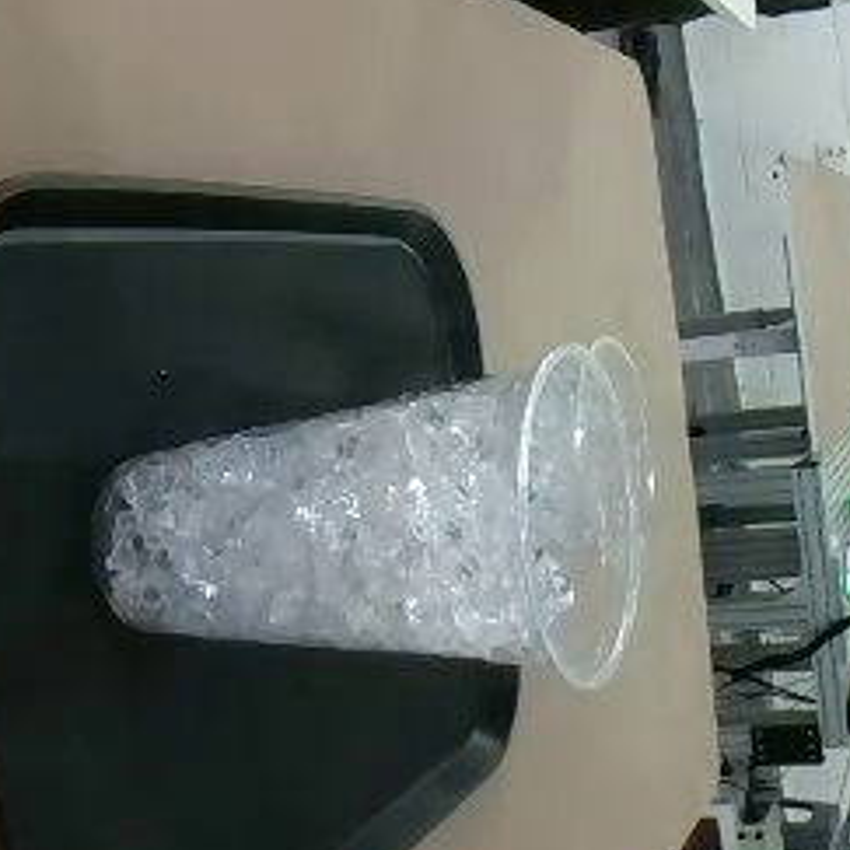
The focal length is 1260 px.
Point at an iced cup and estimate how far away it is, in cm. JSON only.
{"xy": [376, 540], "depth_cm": 31.5}
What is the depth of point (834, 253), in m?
2.668
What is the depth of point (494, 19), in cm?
65.3
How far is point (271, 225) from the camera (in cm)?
44.2
